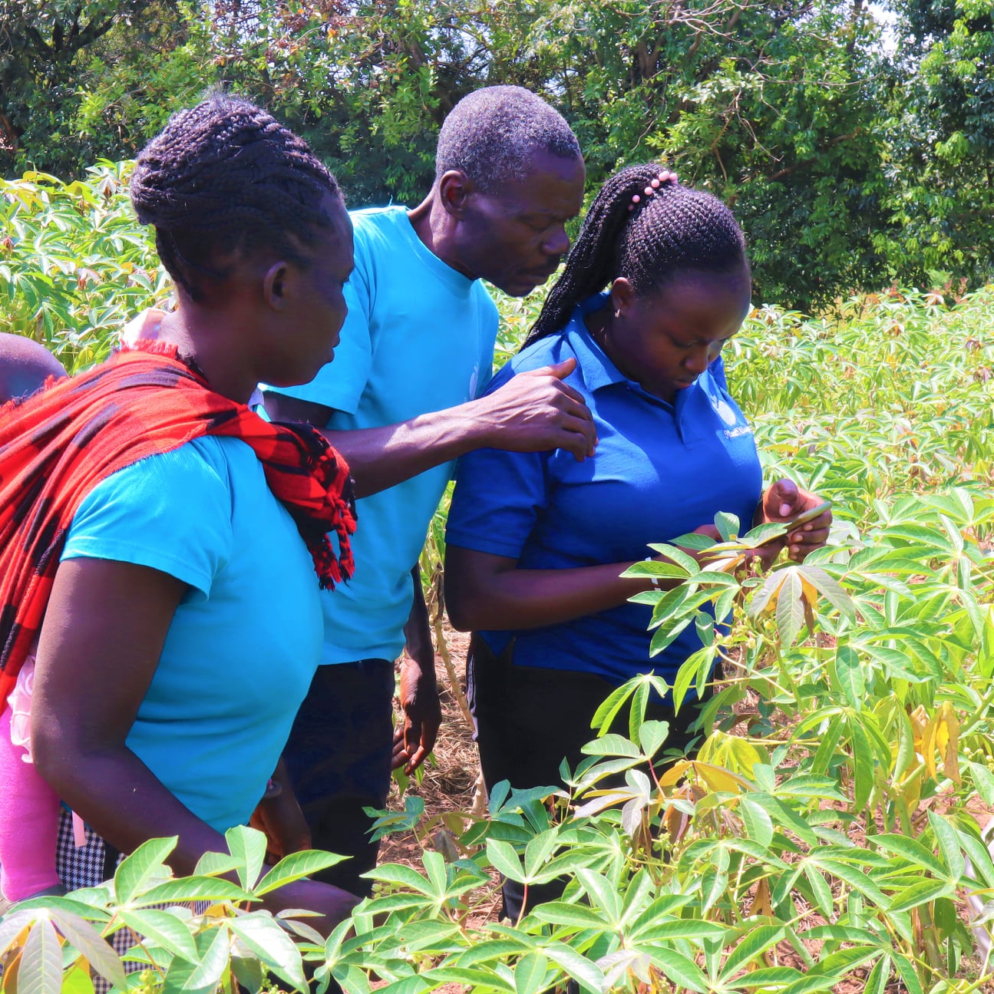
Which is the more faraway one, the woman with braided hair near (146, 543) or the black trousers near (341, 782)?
black trousers
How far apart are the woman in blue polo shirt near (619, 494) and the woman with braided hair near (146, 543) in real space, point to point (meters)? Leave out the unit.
0.759
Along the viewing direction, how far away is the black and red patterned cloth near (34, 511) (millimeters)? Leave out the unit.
1637
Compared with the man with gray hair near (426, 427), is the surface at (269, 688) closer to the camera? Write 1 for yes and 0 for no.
1
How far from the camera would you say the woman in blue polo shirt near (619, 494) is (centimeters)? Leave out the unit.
215.9
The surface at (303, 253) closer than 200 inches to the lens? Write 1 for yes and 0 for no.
1
